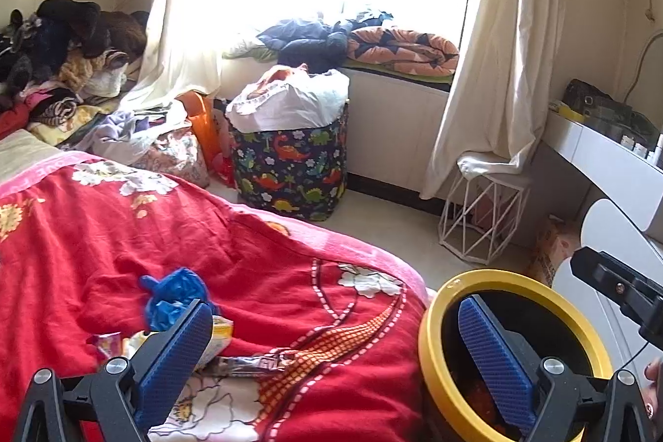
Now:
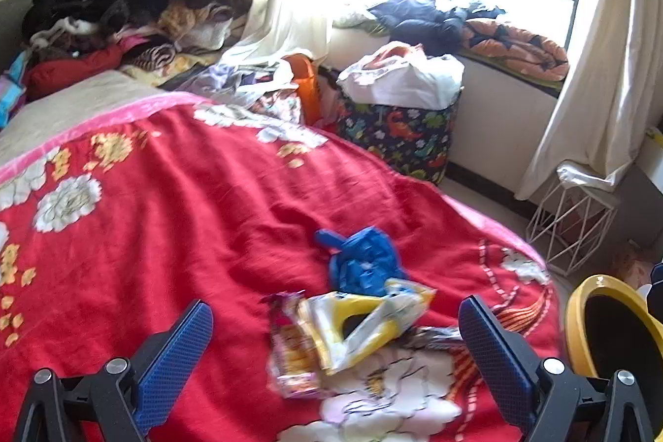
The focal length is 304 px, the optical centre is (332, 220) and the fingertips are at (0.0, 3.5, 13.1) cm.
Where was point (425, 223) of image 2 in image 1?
[247, 254]
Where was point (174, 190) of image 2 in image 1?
[44, 254]
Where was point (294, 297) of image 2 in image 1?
[110, 338]
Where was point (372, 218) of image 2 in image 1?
[197, 257]
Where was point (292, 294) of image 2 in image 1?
[108, 336]
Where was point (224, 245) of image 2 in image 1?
[76, 298]
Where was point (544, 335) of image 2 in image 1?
[387, 351]
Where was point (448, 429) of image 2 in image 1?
out of view
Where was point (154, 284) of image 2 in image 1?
[25, 334]
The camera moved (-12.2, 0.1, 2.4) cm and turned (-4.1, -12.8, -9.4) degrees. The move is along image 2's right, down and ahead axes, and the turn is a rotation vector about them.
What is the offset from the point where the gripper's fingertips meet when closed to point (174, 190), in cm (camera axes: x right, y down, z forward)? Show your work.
In image 1: (44, 254)
Lens distortion: too large to triangulate
Depth by eye ≈ 29.0 cm
Right of the camera ≈ -16.7 cm
Down from the camera ≈ -3.2 cm
Offset = (right, down, depth) - fingertips = (-16.7, -3.2, 29.0) - (0.0, 3.5, 13.1) = (-16.7, -6.7, 15.9) cm
Between the fingers? no
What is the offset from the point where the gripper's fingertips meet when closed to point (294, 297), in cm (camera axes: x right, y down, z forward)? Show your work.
In image 1: (110, 338)
Lens distortion: too large to triangulate
Depth by eye ≈ 20.2 cm
Right of the camera ≈ -2.6 cm
Down from the camera ≈ 5.3 cm
Offset = (right, down, depth) - fingertips = (-2.6, 5.3, 20.2) - (0.0, 3.5, 13.1) = (-2.6, 1.8, 7.1) cm
Between the fingers? no
